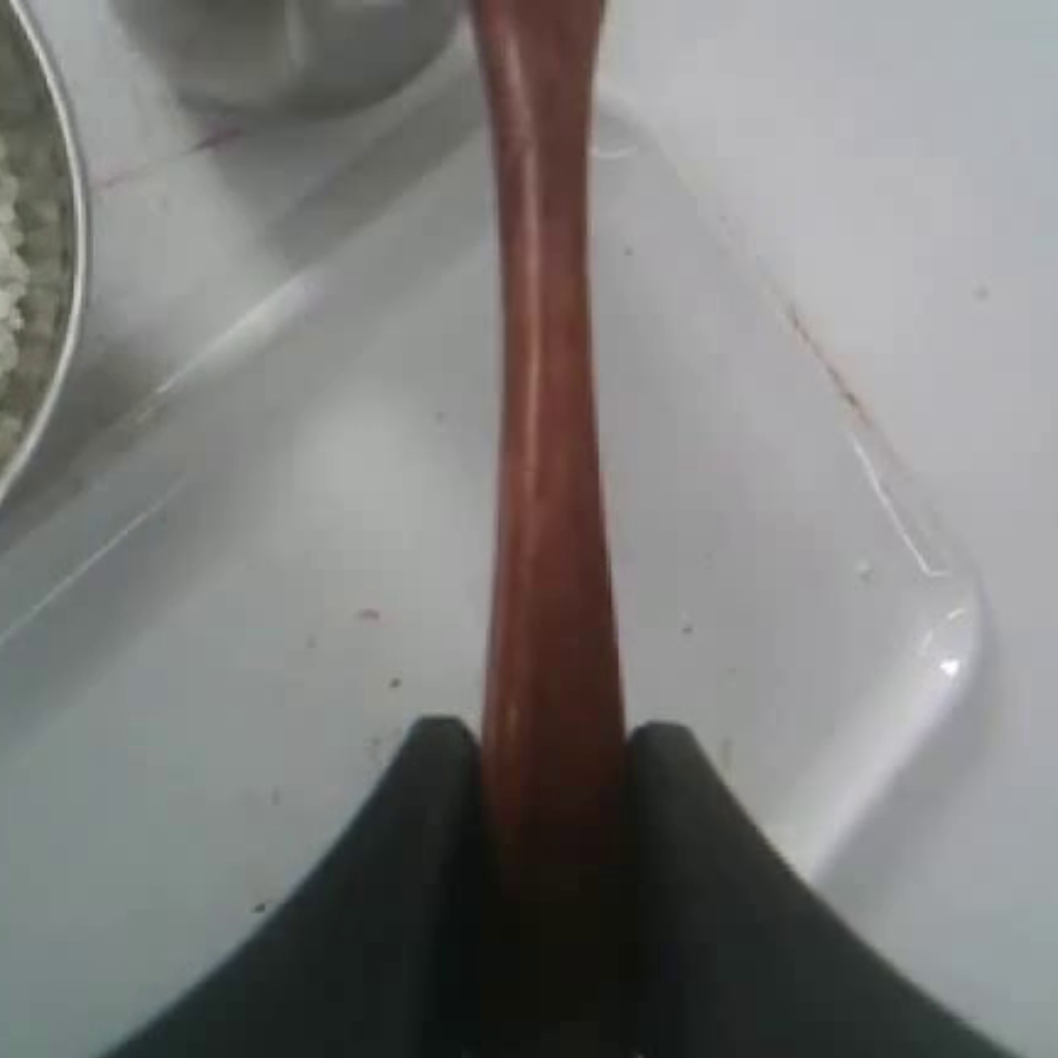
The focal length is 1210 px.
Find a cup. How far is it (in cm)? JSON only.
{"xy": [293, 50], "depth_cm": 22.2}
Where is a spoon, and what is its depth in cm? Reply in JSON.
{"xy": [541, 443], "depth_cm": 10.7}
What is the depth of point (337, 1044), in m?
0.07
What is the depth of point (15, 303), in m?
0.20
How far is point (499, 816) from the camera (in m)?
0.11
